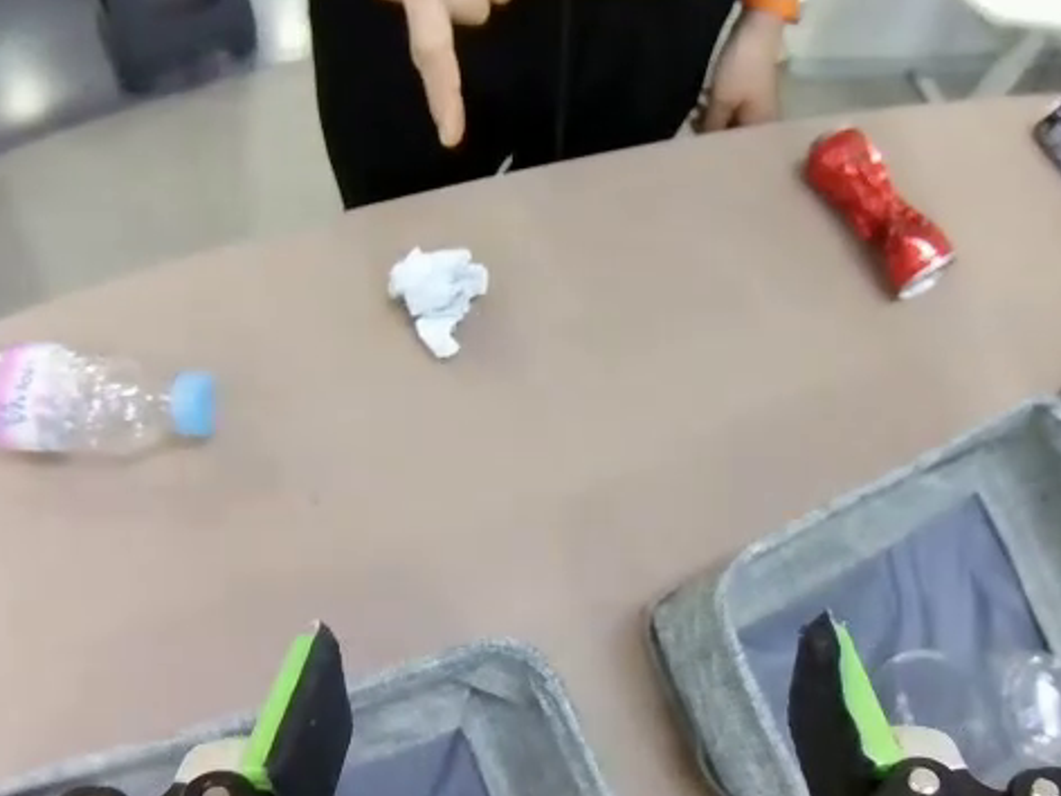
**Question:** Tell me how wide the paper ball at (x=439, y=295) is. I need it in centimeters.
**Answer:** 4.9 centimeters

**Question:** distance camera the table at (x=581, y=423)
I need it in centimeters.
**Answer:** 45.5 centimeters

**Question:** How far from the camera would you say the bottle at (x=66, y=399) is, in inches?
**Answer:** 14.4 inches

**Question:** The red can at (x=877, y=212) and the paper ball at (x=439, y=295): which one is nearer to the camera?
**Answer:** the paper ball

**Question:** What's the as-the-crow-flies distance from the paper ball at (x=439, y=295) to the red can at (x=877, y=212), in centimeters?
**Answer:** 31.1 centimeters

